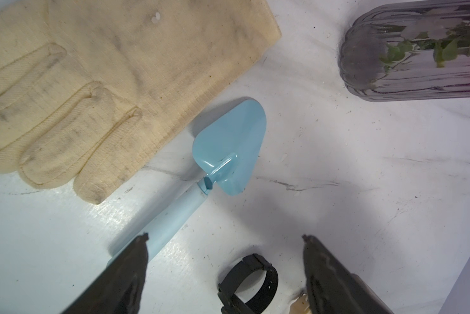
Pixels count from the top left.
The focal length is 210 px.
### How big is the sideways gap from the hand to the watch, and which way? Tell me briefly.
Best guess: 1.3 inches right.

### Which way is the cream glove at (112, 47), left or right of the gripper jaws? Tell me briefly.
left

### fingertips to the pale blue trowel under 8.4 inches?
yes

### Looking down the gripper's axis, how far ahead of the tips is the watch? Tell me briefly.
Estimated 3.8 inches.

